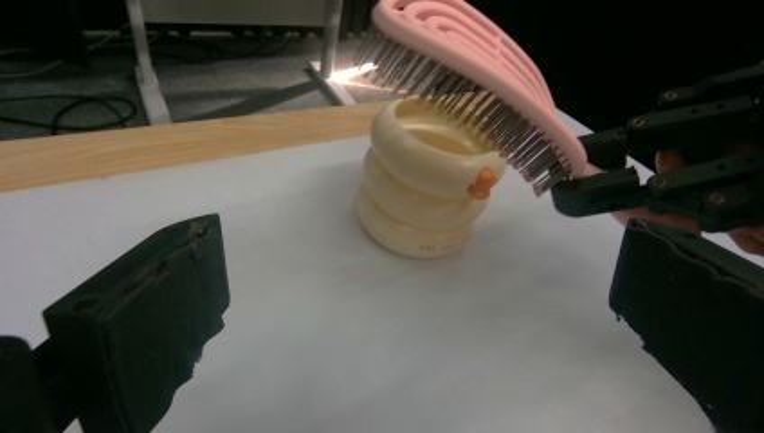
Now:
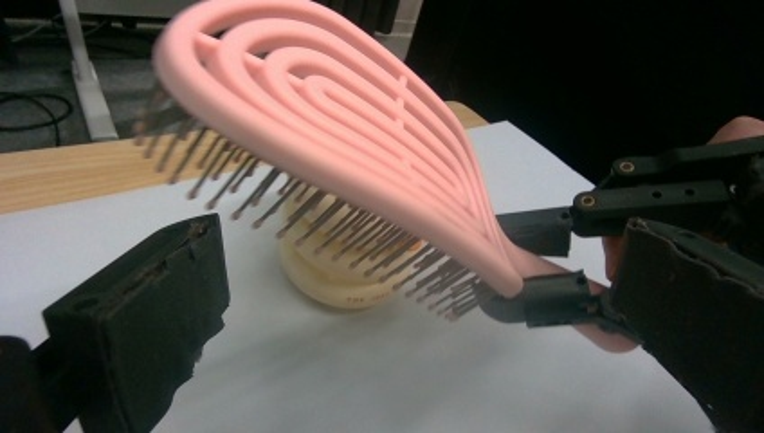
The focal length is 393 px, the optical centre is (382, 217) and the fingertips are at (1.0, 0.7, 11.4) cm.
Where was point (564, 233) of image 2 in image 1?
[620, 147]
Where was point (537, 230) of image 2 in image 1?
[598, 146]
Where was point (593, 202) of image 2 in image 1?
[643, 123]
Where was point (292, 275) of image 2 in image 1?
[368, 224]
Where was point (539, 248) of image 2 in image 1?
[601, 163]
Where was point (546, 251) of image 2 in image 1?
[607, 166]
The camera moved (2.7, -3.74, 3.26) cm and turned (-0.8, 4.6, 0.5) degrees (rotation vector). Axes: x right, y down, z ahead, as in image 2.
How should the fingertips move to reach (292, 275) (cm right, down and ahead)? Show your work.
In image 1: (368, 224)
Lens distortion: small
Without the rotation = (368, 224) rotated by (0.8, -4.6, -0.5) degrees = (336, 219)
Shift in y = 219 - 275 = -56 px
Pixels from centre = 219 - 217 = 2 px
Depth = (focal length * move down - pixels from centre * move ahead) / shift = (393 * (-3.74) - 2 * 3.26) / (-56) = (-1469.82 - 6.52) / (-56) = -1476.34 / (-56) = 26.4 cm
Right of the camera = (x - centre x) * depth / focal length = (292 - 382) * 26.4 / 393 = -6.0 cm
Down from the camera = (y - centre y) * depth / focal length = (275 - 217) * 26.4 / 393 = 3.9 cm
Offset = (right, down, depth) - fingertips = (-6.0, 3.9, 26.4) - (1.0, 0.7, 11.4) = (-7.0, 3.2, 15.0) cm
Would the fingertips close on that exact spot? no
